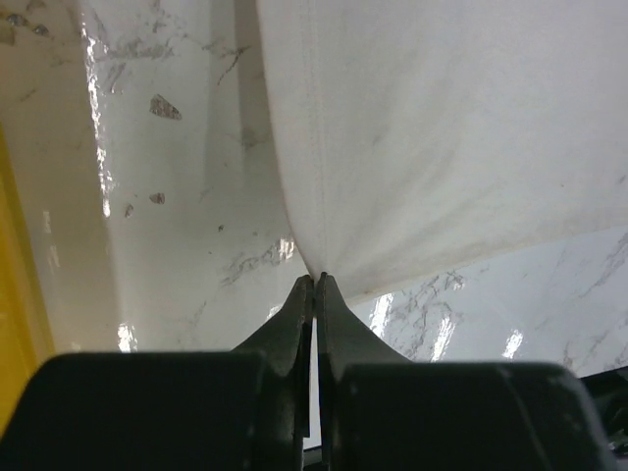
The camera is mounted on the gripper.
<question>Which one is more distant from the lens: point x=331, y=254 or point x=320, y=149?</question>
<answer>point x=331, y=254</answer>
<question>Which one is more distant from the lens: point x=578, y=140 or point x=285, y=340?</question>
<answer>point x=578, y=140</answer>
<question>Which one is more distant from the lens: point x=226, y=174 or point x=123, y=68?</question>
<answer>point x=226, y=174</answer>
